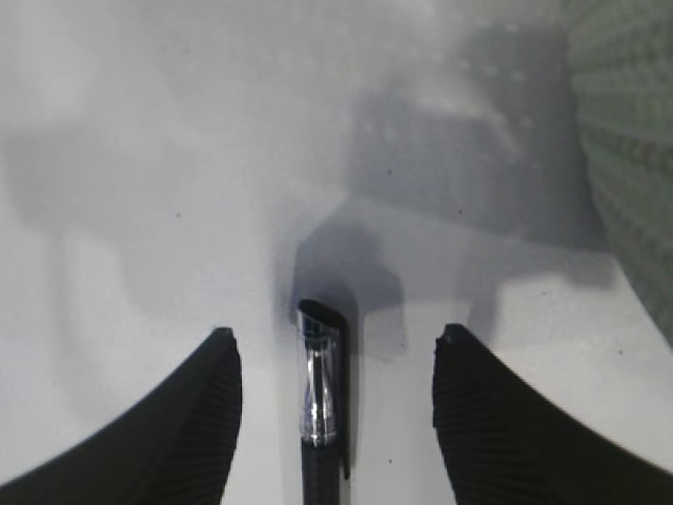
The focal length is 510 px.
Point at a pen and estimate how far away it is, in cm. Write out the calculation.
Position in the image: (321, 325)
Edges: (300, 402), (347, 402)
Apparent size = 347 - 300 = 47 px
Real size: about 1.2 cm
Depth = focal length * real size / apparent size = 510 * 1.2 / 47 = 13.0 cm
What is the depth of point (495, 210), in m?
0.125
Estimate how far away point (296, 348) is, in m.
0.141
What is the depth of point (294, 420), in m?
0.146
